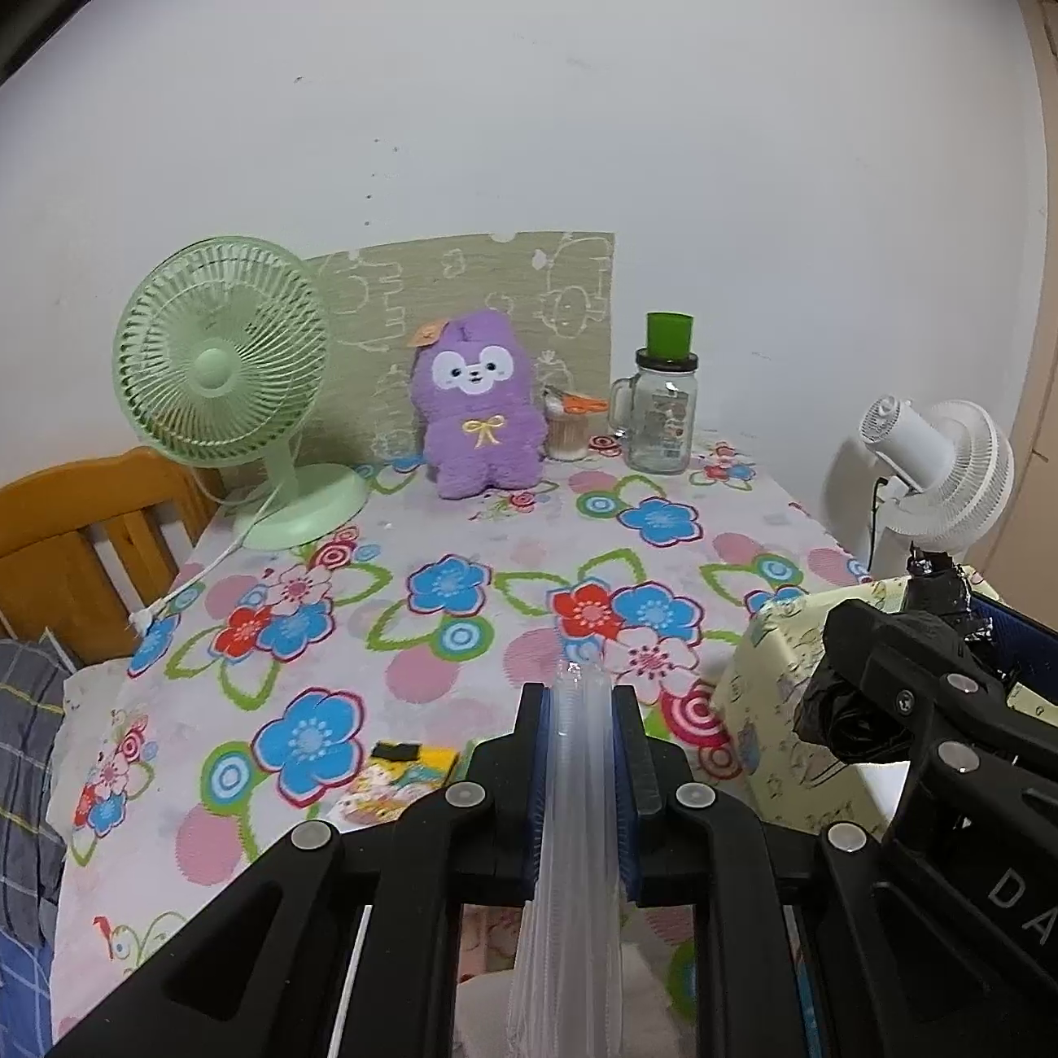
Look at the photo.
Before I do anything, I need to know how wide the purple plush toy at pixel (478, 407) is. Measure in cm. roughly 13.5 cm
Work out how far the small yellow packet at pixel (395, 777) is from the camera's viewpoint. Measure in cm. About 24.1 cm.
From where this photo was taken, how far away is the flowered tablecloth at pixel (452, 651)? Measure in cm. Looks like 35.8 cm.
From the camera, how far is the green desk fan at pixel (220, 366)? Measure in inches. I'd say 12.2 in.
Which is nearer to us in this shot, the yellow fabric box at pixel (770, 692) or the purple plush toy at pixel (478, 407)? Pretty sure it's the yellow fabric box.
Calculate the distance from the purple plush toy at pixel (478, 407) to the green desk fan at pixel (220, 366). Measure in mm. Around 271 mm.
